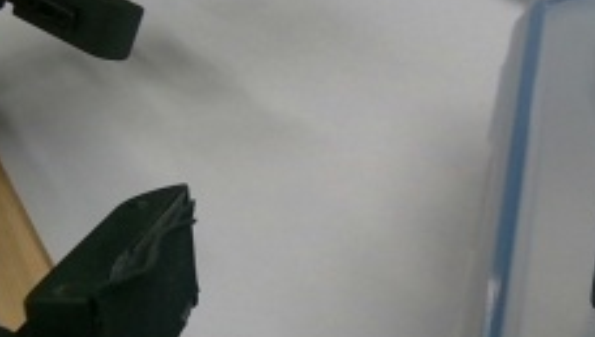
The distance from the camera to point (426, 231) exceeds that to point (525, 178) by 82 mm.
The distance from the camera to point (32, 37) exceeds that to point (131, 116) by 64 mm.
The distance from the camera to point (79, 126) exceeds that to point (103, 249) by 222 mm.
Looking through the camera, point (525, 37) is about 169 mm away.
The distance separating point (79, 126) and point (525, 37) is roughly 221 mm.
